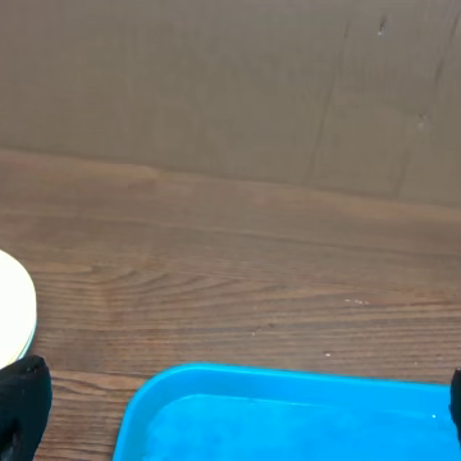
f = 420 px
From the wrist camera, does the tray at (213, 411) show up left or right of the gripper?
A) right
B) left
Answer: B)
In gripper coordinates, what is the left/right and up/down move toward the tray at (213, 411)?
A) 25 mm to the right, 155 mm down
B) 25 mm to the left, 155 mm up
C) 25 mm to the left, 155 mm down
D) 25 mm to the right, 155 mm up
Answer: C)
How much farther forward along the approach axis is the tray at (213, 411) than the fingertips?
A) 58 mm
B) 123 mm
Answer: B)
